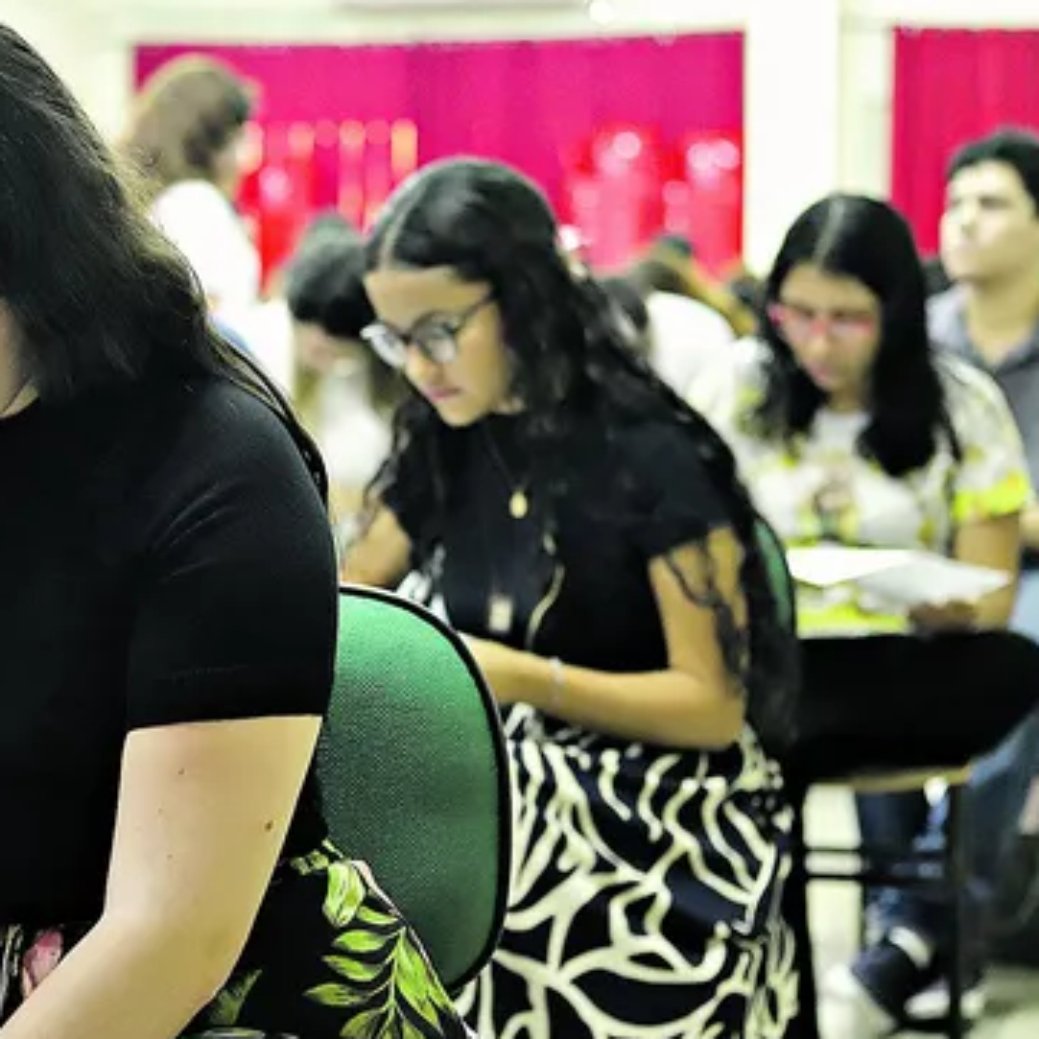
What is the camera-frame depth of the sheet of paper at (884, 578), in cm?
294.5
